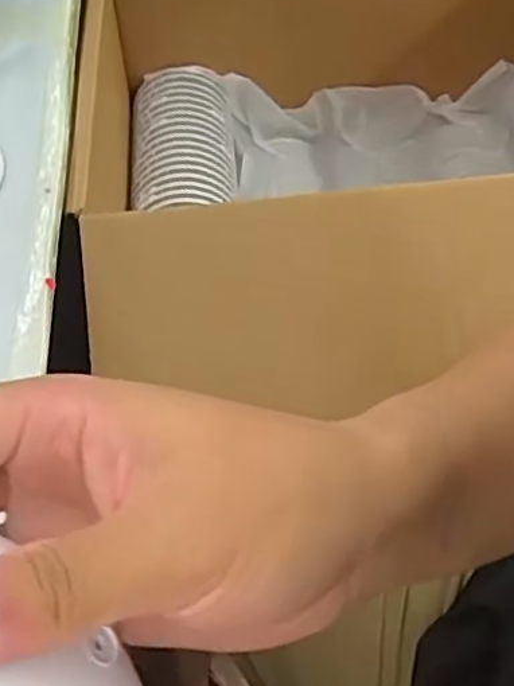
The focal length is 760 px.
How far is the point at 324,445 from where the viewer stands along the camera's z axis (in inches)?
7.89

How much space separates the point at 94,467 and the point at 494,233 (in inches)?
15.25

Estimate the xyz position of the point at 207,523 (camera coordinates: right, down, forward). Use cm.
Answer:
(-1.1, 4.0, 17.1)

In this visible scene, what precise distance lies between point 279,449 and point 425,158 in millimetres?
792

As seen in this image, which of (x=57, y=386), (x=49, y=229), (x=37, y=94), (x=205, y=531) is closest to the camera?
(x=205, y=531)

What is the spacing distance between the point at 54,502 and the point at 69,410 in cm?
3.4

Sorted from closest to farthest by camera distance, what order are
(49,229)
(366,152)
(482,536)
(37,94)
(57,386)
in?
1. (57,386)
2. (482,536)
3. (49,229)
4. (37,94)
5. (366,152)

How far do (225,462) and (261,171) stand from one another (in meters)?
0.76

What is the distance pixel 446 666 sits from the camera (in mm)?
403

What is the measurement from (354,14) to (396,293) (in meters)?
0.45

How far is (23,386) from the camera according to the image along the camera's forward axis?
0.19 meters

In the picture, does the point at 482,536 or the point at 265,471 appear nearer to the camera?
the point at 265,471

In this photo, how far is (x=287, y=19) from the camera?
2.741 feet

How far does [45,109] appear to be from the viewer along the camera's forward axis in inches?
21.22

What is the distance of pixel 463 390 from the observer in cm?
27.8

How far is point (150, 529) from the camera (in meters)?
0.17

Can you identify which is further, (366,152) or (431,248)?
(366,152)

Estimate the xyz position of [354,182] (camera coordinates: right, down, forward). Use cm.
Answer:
(11.6, -19.2, 90.8)

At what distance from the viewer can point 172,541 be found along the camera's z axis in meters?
0.17

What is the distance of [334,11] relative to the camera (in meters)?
0.82

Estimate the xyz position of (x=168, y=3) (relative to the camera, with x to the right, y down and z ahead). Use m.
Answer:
(-0.094, -0.362, 0.791)

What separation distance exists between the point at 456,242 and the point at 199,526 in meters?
0.38

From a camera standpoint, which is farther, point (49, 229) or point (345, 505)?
point (49, 229)
